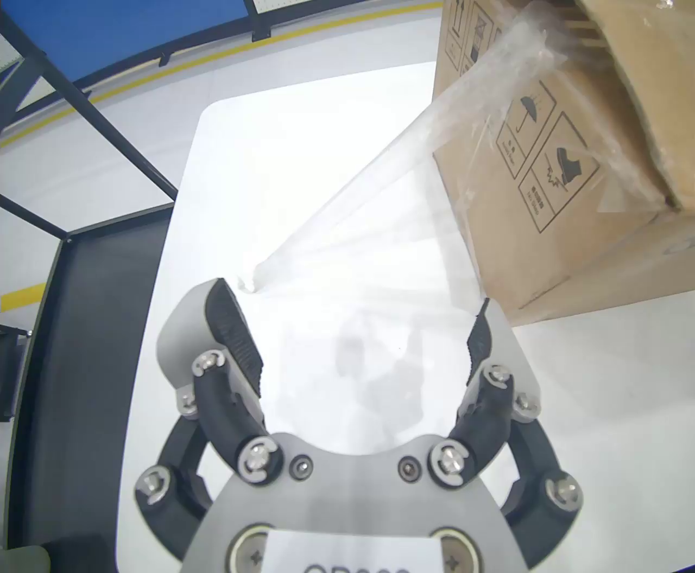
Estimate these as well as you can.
Between the spot at pixel <176, 464> and the spot at pixel <207, 127>, the nearer to the camera turns out to be the spot at pixel <176, 464>.
Relative to the camera, the spot at pixel <352, 30> sits at a depth of 59 inches.
The spot at pixel <545, 466> lies at roughly 3 inches from the camera.
Comparing the spot at pixel <424, 454> and the spot at pixel <474, 134>, the smaller distance from the camera belongs to the spot at pixel <424, 454>.
